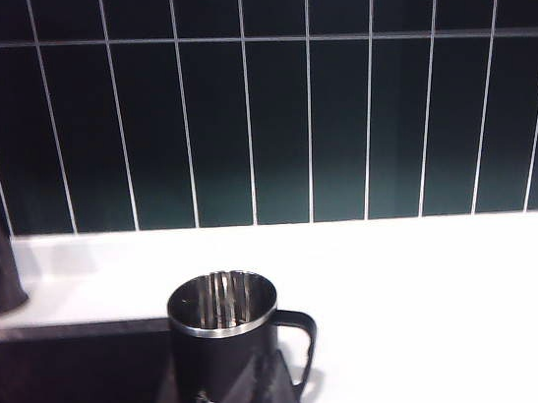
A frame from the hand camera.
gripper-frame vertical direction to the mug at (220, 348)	down
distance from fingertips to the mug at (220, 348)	237 mm
